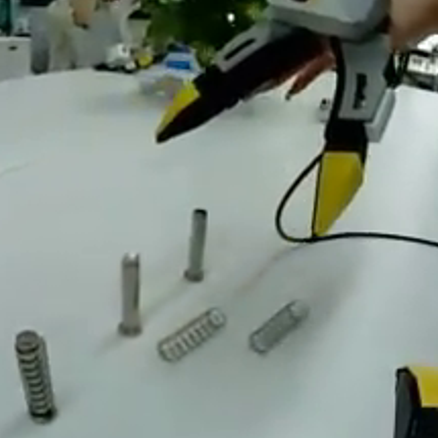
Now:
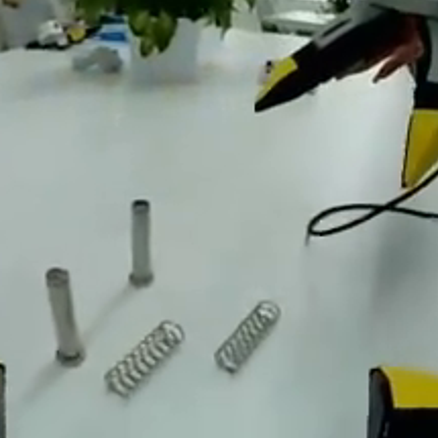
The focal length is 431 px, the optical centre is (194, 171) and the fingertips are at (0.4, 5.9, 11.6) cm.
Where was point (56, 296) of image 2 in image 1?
[127, 277]
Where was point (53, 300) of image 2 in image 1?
[124, 280]
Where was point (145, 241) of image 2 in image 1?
[201, 244]
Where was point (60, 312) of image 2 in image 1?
[128, 291]
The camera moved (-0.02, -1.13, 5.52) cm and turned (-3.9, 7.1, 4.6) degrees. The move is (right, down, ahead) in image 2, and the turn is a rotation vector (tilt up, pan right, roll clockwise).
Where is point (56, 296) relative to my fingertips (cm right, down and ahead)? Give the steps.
Same point in image 1: (127, 277)
Lens distortion: too large to triangulate
Depth ≈ 19.1 cm
Right of the camera ≈ -6.5 cm
Down from the camera ≈ 5.9 cm
Offset = (right, down, depth) - fingertips = (-6.5, 5.9, 19.1) - (0.4, 5.9, 11.6) = (-6.9, 0.0, 7.5) cm
Is that point where the fingertips would close? no
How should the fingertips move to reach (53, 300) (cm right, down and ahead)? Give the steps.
Same point in image 1: (124, 280)
Lens distortion: too large to triangulate
Depth ≈ 19.2 cm
Right of the camera ≈ -6.7 cm
Down from the camera ≈ 6.1 cm
Offset = (right, down, depth) - fingertips = (-6.7, 6.1, 19.2) - (0.4, 5.9, 11.6) = (-7.1, 0.2, 7.6) cm
Is that point where the fingertips would close? no
